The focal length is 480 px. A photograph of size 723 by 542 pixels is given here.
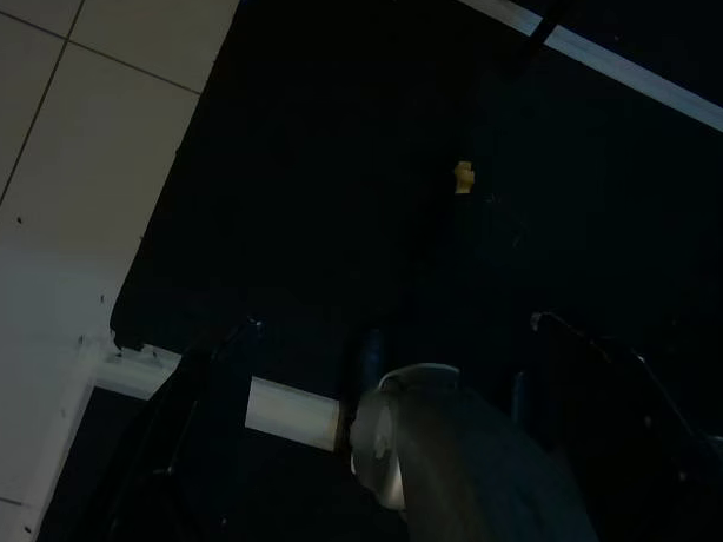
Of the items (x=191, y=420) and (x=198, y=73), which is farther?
(x=198, y=73)

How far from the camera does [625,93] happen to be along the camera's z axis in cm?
74.6

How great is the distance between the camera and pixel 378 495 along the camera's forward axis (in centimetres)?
31.1

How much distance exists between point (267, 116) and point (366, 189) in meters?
0.172

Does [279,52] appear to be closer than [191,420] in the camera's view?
No

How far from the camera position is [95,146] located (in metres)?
0.642

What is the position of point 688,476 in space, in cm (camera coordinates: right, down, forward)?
(4.5, 2.8, 6.6)

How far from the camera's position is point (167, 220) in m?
0.652

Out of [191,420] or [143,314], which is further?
[143,314]

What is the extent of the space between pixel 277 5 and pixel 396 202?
0.323 meters

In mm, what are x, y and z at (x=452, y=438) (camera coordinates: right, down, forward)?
(42, 77, 220)

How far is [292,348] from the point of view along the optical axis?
67.2 centimetres

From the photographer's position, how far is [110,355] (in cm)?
63.9

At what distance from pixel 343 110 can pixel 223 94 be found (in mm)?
168

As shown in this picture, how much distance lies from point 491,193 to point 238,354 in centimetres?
66.9

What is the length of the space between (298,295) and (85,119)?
36.8 centimetres

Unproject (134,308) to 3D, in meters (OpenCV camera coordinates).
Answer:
(-0.301, 0.049, 0.644)

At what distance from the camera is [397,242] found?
2.276 feet

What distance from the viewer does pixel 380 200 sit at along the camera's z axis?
690mm

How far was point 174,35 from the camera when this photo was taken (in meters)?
0.657

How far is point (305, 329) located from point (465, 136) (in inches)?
14.40
